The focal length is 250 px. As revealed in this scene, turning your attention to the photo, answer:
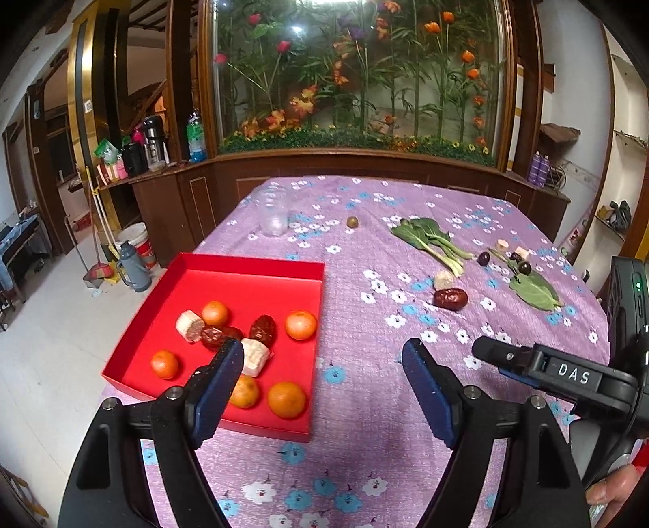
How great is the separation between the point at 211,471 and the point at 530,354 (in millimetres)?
268

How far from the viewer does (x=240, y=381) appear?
20.8 cm

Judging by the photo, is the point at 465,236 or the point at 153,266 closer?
the point at 465,236

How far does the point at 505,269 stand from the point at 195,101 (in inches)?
71.11

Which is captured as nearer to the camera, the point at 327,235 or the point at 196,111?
the point at 327,235

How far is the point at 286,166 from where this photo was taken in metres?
1.32

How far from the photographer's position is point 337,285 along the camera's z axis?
0.36 metres

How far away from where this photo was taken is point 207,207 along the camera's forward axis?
144.3 centimetres

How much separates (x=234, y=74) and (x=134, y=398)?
157.0 centimetres

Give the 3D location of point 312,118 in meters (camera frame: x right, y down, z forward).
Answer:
(-0.063, -0.870, 1.205)

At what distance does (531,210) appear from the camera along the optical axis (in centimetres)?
114.2

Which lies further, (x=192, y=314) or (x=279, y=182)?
(x=279, y=182)

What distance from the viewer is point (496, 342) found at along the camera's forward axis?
0.478ft

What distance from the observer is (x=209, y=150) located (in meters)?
1.27

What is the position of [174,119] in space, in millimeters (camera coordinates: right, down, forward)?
(-924, -953, 1115)

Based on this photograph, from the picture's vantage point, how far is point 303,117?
3.920 ft

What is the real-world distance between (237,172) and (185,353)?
1.34 m

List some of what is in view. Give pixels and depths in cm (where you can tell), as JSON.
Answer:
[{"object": "flat red square tray", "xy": [252, 264], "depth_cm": 35.8}, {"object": "clear plastic jar", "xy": [274, 215]}, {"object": "purple flowered cloth", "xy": [365, 406], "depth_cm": 21.9}]
